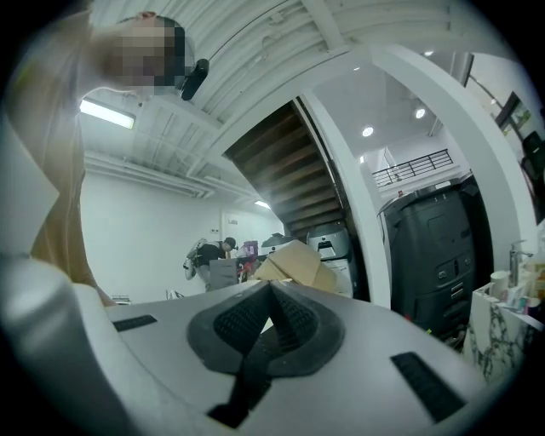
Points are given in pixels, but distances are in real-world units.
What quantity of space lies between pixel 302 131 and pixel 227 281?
2018 millimetres

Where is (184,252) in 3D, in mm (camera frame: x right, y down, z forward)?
(-1823, 757, 2349)

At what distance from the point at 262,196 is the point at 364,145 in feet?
18.79

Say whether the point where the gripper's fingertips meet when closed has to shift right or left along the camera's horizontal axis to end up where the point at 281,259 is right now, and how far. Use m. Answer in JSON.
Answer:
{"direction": "right", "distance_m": 0.061}

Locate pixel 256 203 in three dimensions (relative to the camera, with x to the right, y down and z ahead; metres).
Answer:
(-0.435, -0.391, 3.756)

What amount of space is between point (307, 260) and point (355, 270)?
39.08 inches

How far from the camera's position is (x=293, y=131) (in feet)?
5.34

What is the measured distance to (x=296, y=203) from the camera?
8.320 feet

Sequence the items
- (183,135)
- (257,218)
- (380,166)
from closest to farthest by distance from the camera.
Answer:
(183,135) < (257,218) < (380,166)

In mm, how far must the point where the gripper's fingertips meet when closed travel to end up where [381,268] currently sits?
783

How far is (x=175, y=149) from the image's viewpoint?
1.77 m

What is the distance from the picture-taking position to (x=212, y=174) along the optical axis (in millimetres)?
2486

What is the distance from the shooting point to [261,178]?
217.6cm

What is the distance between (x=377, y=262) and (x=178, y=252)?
120.01 inches

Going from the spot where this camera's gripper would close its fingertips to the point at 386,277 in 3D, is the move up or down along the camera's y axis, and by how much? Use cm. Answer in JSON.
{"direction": "down", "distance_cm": 27.7}

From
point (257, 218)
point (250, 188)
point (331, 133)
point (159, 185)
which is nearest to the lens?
point (331, 133)

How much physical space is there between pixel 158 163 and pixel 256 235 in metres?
3.17

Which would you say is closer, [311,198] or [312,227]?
[311,198]

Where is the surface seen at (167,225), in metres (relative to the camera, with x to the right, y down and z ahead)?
(-2.143, 0.183, 2.229)

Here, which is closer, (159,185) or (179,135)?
(179,135)

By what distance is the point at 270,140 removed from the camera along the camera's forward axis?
175.1 cm

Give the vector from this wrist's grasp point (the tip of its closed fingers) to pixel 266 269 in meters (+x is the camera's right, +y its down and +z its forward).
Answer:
(-0.018, 0.243, 0.580)

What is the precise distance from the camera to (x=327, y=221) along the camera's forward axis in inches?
99.96

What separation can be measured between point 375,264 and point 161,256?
10.171 feet

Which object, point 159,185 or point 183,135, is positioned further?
point 159,185

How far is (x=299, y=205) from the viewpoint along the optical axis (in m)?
2.50

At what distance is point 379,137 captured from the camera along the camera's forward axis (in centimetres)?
417.0
